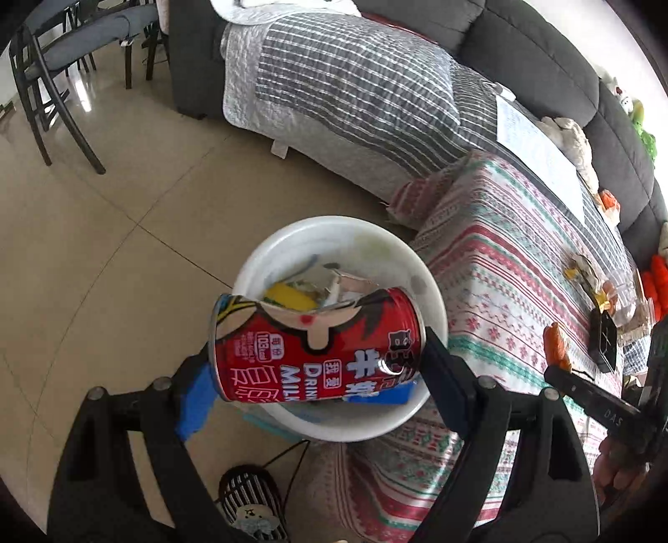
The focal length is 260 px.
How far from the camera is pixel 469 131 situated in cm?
36.4

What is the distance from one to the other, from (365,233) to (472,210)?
0.569 feet

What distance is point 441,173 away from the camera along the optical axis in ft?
1.36

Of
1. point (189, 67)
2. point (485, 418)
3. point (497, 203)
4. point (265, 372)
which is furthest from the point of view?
point (189, 67)

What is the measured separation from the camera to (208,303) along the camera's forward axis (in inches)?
18.10

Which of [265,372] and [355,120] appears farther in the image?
[355,120]

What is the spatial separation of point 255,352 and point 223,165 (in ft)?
2.10

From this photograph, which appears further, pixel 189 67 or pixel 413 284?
pixel 189 67

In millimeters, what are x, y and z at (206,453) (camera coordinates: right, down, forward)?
(-215, 352, 340)

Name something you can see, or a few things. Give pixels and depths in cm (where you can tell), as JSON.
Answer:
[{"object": "striped slipper", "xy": [251, 501]}, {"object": "red milk drink can", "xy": [317, 347], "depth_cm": 8.7}, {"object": "white round bin", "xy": [292, 238], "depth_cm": 21.0}, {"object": "striped blanket", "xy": [355, 92], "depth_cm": 40.4}]

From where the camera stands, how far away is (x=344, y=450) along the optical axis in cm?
24.7

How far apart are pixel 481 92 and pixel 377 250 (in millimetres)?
551

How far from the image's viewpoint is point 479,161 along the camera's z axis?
1.116 ft

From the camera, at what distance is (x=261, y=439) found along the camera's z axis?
381mm

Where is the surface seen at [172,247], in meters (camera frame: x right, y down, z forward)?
(-0.326, -0.034, 0.485)

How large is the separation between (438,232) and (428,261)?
0.171 ft

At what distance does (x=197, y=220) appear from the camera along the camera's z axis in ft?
1.72

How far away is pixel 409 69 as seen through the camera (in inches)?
13.62
